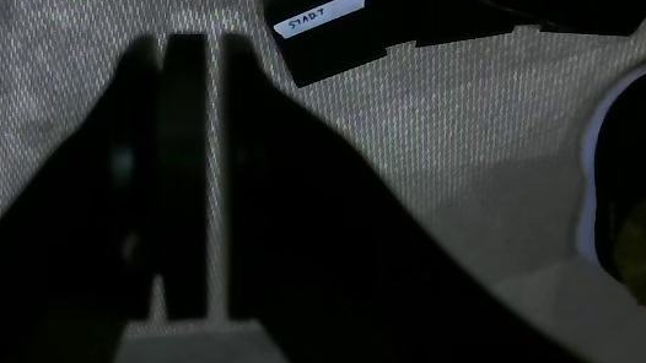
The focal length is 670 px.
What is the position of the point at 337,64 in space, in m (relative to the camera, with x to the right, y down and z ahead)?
(0.012, -0.109, 0.619)

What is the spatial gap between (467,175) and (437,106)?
0.343 feet

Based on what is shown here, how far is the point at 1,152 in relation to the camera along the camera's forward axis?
63.6 centimetres

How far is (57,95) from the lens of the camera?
60.9 centimetres

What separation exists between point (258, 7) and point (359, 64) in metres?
0.107

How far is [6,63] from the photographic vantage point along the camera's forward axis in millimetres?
575

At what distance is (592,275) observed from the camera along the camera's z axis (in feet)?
3.007

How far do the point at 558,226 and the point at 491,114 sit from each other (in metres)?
0.201

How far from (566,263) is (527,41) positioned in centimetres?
33.8

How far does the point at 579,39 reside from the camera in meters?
0.684

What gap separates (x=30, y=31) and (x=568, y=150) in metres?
0.572

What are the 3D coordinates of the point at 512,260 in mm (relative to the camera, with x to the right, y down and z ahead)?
(227, 94, 868)

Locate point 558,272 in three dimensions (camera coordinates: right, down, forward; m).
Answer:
(0.290, 0.111, 0.899)

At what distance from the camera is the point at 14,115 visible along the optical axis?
2.006 ft

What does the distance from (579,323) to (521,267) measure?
0.165m

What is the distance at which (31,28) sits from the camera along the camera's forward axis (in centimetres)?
56.0

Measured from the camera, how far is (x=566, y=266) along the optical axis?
896mm

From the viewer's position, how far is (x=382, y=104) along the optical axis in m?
0.682
